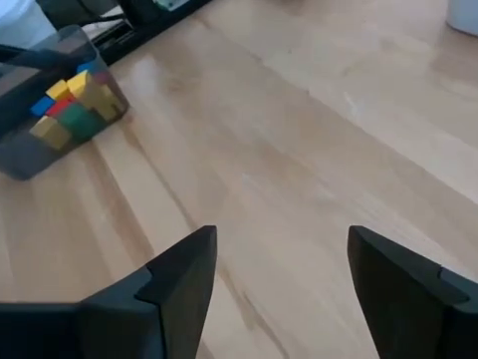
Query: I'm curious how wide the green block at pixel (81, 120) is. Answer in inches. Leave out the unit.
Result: 1.9
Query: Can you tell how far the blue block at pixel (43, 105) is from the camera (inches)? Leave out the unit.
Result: 17.5
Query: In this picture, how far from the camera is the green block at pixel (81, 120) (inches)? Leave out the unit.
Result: 16.3
